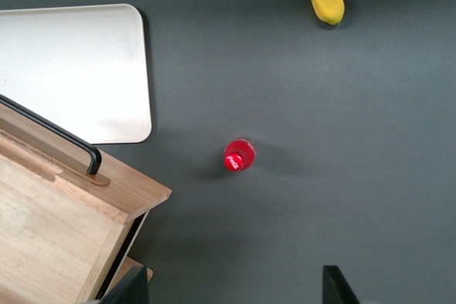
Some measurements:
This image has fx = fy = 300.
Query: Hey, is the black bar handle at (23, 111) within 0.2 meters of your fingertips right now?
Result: no
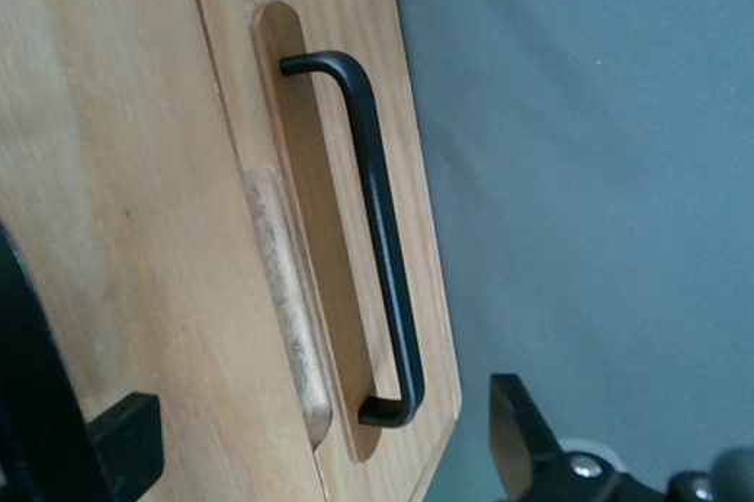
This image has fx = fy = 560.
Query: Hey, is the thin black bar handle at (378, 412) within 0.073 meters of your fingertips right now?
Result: no
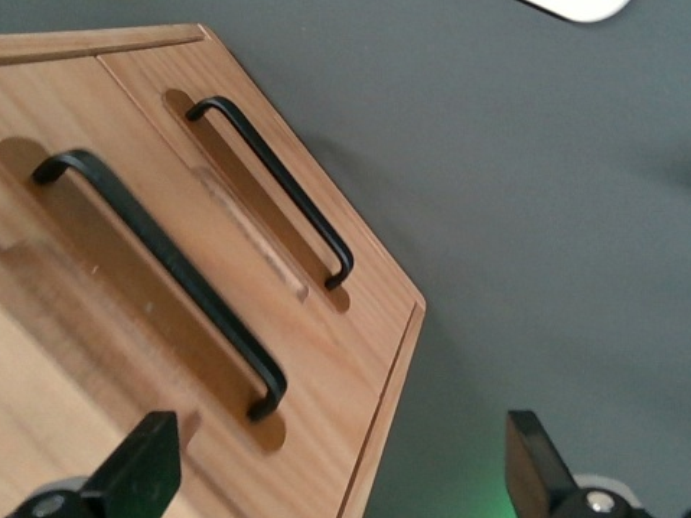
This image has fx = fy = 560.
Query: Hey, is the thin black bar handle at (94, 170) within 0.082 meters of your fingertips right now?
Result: no
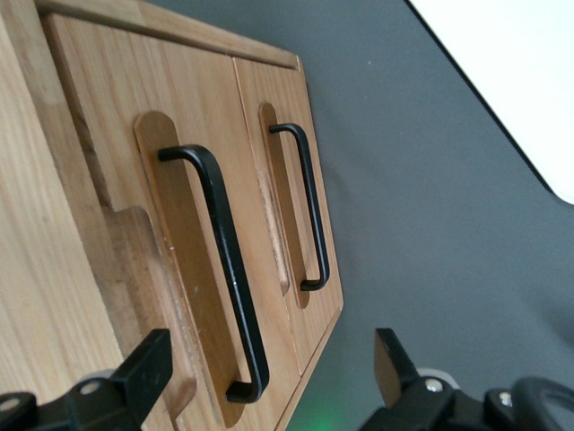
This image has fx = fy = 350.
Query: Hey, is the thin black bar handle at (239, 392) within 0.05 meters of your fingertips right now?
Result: no
